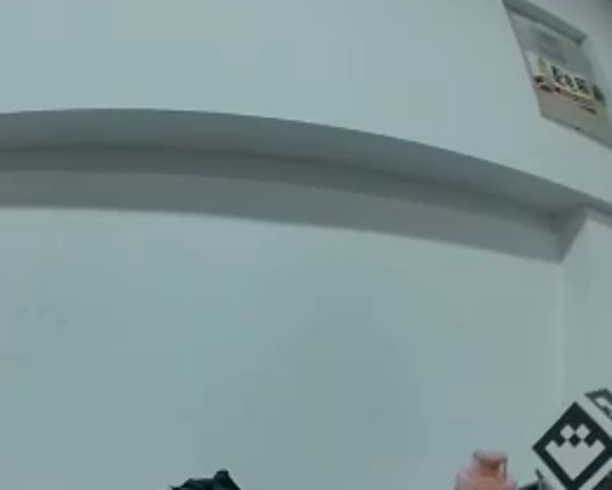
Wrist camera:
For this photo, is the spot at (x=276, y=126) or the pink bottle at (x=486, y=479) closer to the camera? The pink bottle at (x=486, y=479)
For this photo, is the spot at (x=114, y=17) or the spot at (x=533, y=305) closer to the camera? The spot at (x=114, y=17)
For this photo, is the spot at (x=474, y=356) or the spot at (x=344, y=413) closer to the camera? The spot at (x=344, y=413)
